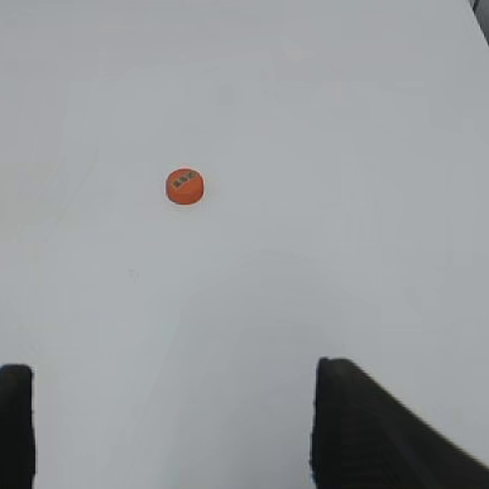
Q1. State the distance between the gripper fingertips and the orange cap. Report lengths in centimetres. No need to be exact. Digits only.
A1. 35

